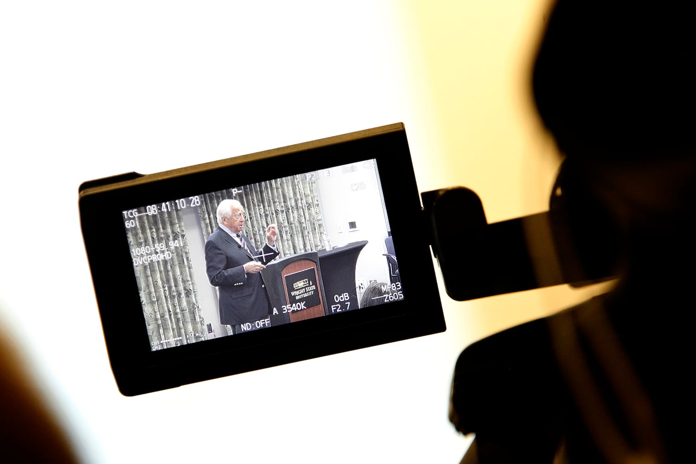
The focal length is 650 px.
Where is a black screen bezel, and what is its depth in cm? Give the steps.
Position in the image: (266, 341)
Edges: (96, 296), (424, 241)
Size in pixels = √((424 − 96)² + (296 − 241)²) = 333 px
True size ≈ 10.0 cm
Distance from the camera = focal length × true size ÷ size in pixels = 650 × 10.0 ÷ 333 = 19.5 cm
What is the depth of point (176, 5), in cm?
26.3
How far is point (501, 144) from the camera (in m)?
0.267
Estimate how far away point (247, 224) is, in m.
0.198
